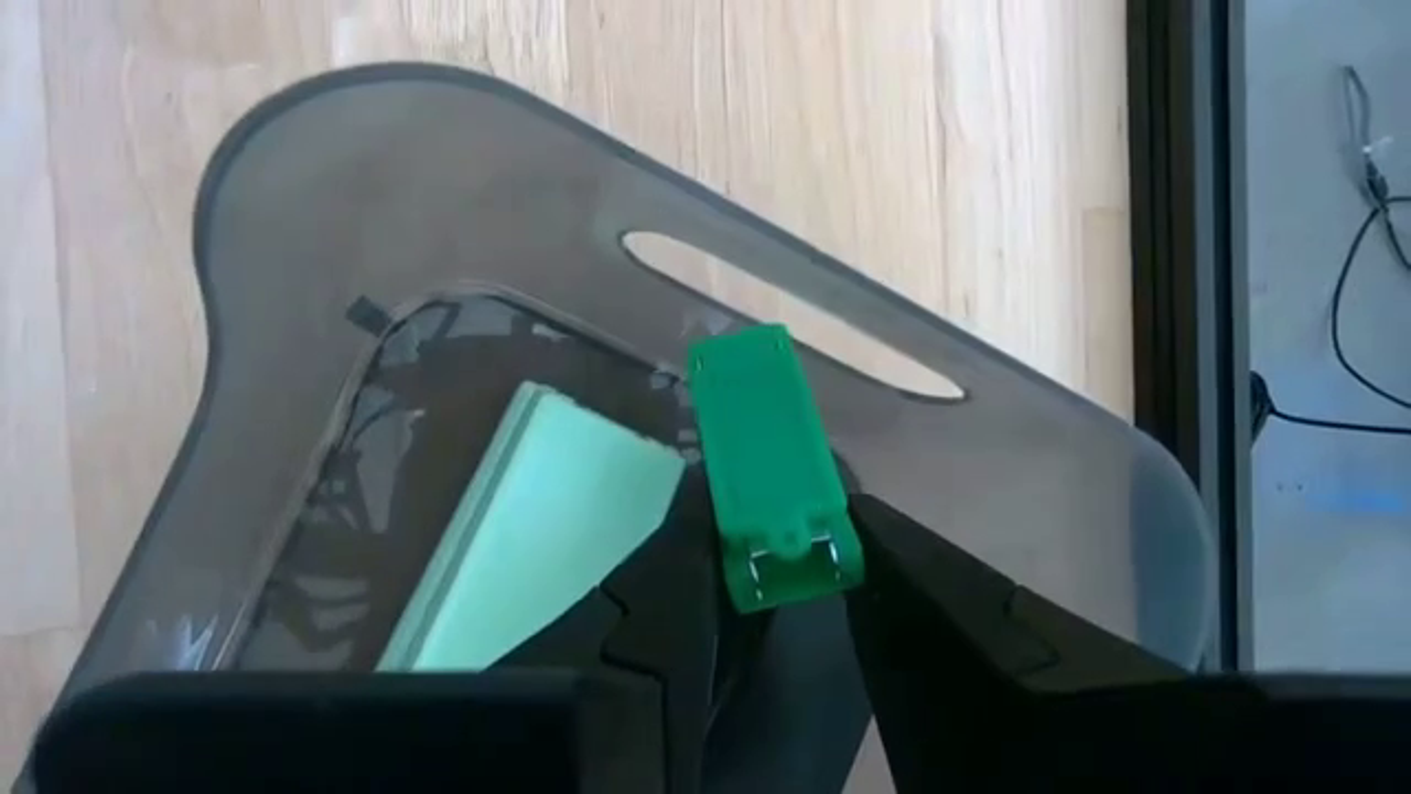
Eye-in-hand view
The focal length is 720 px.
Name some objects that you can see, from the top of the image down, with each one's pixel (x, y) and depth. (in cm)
gray translucent plastic bin: [345, 210]; 8.6 cm
mint green box: [561, 492]; 11.6 cm

